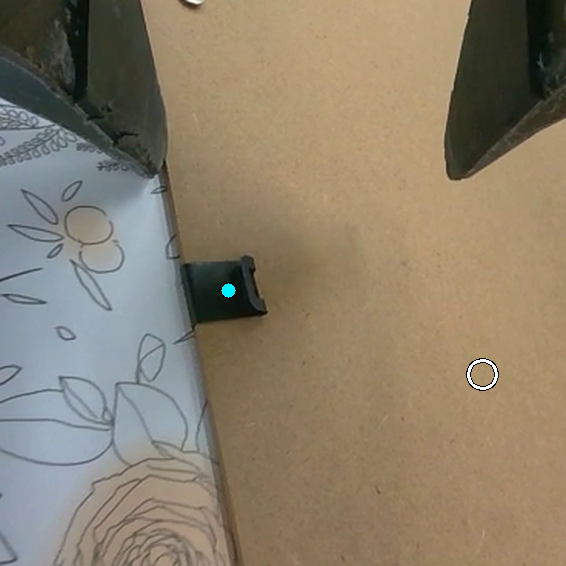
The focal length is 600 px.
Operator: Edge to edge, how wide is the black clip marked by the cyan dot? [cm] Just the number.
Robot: 1.8
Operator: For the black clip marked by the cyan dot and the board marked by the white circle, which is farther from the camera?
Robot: board
